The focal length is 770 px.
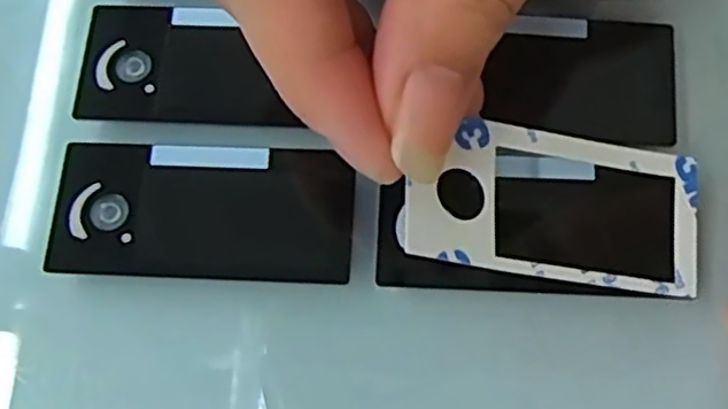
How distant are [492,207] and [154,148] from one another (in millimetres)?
71

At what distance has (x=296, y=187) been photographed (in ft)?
0.508

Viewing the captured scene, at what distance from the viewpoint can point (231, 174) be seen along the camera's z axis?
15.5cm

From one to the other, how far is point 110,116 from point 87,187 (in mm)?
16

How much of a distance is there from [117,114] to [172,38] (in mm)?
21

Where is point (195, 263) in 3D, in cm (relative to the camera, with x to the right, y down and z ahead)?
(-3.3, 1.1, 14.9)

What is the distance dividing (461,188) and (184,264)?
56 mm

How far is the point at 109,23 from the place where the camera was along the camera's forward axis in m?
0.169

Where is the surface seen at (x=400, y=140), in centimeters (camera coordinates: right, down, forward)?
(0.6, -1.0, 12.2)

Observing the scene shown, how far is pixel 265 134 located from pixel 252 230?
2.1 centimetres

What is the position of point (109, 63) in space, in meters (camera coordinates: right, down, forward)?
(-0.055, -0.030, 0.165)

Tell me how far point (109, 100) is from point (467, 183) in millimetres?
79

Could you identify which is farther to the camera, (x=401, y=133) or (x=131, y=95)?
(x=131, y=95)

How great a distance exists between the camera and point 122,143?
0.523ft

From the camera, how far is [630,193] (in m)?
0.148

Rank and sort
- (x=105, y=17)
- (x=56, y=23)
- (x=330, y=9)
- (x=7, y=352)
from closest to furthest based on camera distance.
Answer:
(x=330, y=9) < (x=105, y=17) < (x=7, y=352) < (x=56, y=23)

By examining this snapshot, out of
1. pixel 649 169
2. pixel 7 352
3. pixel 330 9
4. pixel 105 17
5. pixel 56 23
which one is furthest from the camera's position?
pixel 56 23

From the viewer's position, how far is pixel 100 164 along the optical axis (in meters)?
0.158

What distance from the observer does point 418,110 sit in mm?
122

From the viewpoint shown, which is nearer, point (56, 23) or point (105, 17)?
point (105, 17)

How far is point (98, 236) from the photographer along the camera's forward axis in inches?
6.00

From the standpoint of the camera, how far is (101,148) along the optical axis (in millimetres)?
159

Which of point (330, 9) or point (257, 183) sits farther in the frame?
point (257, 183)
